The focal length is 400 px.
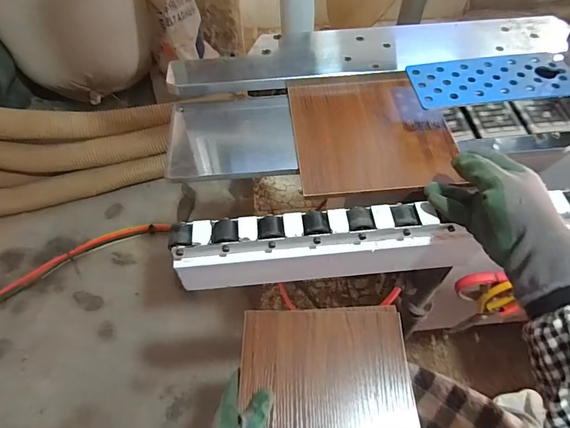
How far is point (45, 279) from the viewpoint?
139.3 centimetres

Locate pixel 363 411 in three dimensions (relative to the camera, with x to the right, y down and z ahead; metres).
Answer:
(0.088, 0.217, 0.468)

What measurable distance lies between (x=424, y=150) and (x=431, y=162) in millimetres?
20

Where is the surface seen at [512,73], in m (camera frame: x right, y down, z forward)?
(0.275, -0.171, 0.482)

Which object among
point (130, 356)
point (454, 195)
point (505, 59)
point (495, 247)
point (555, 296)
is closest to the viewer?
point (555, 296)

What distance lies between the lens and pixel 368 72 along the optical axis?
55.8 centimetres

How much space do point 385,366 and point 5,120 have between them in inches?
63.54

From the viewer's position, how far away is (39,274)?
4.596 ft

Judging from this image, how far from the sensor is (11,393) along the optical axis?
46.97 inches

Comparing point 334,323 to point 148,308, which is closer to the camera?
point 334,323

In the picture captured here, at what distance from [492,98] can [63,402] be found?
1.333 meters

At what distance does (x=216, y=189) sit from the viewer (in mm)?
1588

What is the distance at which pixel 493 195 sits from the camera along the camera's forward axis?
1.165 ft

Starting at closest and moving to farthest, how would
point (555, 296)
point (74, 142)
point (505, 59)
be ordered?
1. point (555, 296)
2. point (505, 59)
3. point (74, 142)

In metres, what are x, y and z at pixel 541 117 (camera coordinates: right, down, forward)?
(0.336, -0.128, 0.526)

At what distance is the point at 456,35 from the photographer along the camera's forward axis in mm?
589

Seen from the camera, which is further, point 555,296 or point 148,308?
point 148,308

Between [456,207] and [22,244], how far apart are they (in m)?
1.691

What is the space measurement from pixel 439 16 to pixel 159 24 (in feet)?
5.452

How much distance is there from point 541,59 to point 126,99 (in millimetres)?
1692

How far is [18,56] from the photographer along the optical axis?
5.064 feet

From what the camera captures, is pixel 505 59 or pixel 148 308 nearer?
pixel 505 59

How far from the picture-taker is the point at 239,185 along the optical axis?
1598 millimetres
